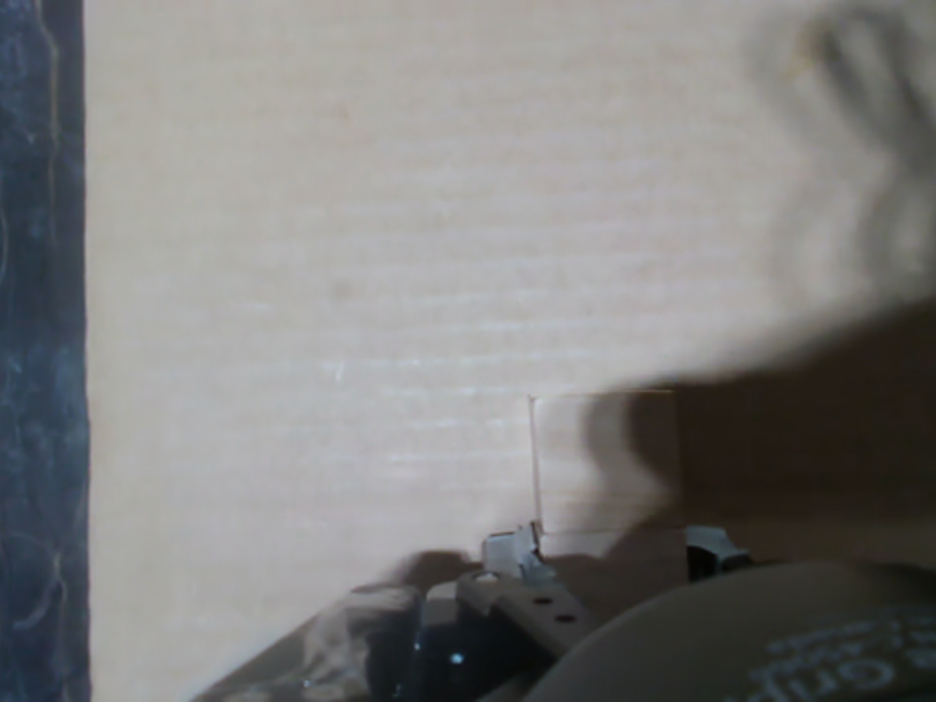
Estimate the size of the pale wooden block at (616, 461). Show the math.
True span ≈ 3.4 cm
Edge pixels: (534, 467), (676, 457)
Span in pixels = √((676 - 534)² + (467 - 457)²) = 142 px
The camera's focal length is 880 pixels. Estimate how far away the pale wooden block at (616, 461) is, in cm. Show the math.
Depth = focal length · true span / span in pixels = 880 · 3.4 / 142 = 21.1 cm
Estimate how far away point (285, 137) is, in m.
0.231
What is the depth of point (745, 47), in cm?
22.5
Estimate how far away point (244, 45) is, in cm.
23.4
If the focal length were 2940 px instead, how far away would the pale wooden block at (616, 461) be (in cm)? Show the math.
Depth = focal length · true span / span in pixels = 2940 · 3.4 / 142 = 70.4 cm
